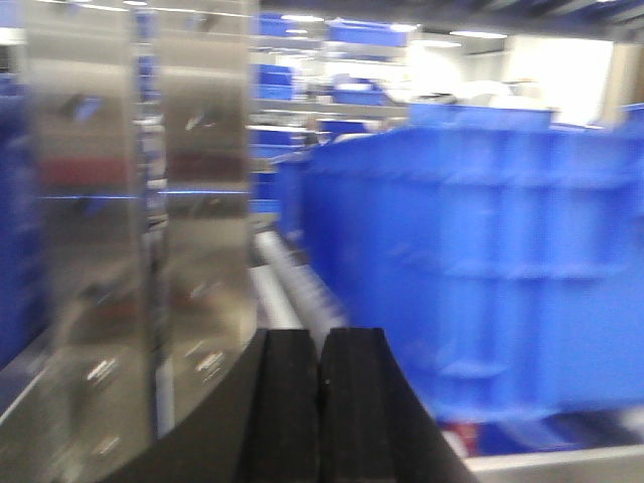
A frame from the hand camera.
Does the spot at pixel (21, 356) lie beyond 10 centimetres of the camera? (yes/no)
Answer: Yes
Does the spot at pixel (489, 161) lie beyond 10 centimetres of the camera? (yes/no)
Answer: Yes
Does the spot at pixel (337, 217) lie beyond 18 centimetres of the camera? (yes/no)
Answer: Yes
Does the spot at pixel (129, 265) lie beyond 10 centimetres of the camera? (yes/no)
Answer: Yes
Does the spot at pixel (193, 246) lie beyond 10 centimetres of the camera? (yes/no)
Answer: Yes
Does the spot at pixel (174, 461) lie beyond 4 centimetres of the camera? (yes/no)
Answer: Yes
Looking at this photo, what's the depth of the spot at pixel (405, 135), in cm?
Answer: ~28.6 centimetres
